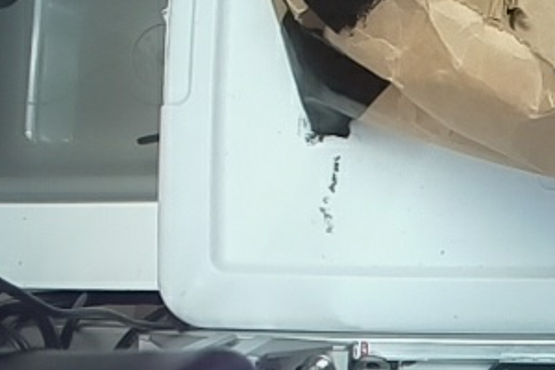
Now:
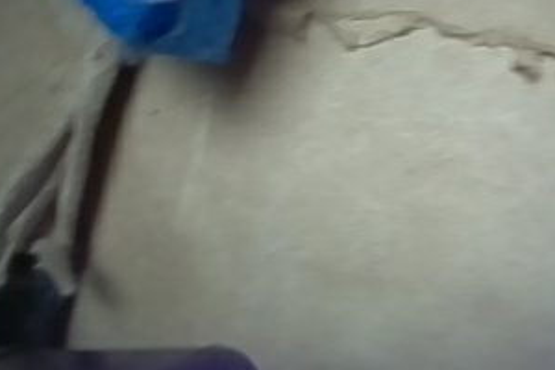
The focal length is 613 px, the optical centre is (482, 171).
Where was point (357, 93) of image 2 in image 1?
out of view
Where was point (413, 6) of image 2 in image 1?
out of view
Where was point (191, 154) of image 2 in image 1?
out of view
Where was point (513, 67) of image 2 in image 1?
out of view
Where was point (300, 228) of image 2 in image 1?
out of view
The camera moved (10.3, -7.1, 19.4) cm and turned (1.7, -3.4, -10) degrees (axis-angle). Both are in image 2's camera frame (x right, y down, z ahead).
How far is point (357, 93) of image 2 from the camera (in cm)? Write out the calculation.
Match in image 1: out of view, so can't triangulate
Estimated depth: about 9.0 cm
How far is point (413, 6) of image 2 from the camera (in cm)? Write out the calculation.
Match in image 1: out of view, so can't triangulate
Estimated depth: about 9.2 cm
